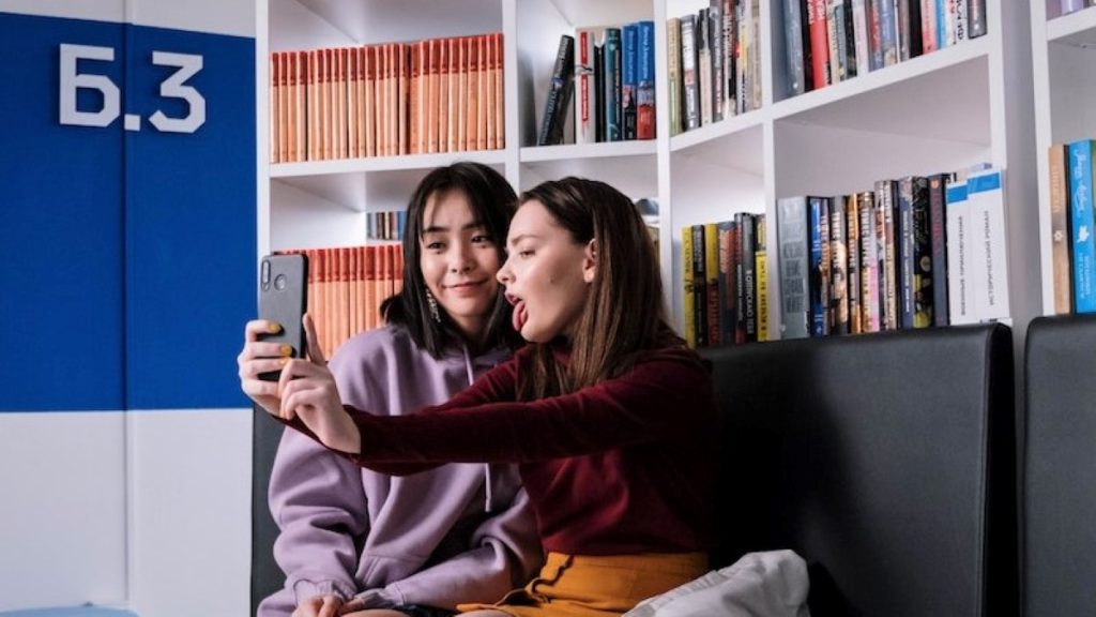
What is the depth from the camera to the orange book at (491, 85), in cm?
233.8
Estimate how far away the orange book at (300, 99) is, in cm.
243.0
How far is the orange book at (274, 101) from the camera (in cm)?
243.6
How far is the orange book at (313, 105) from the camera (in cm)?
242.8
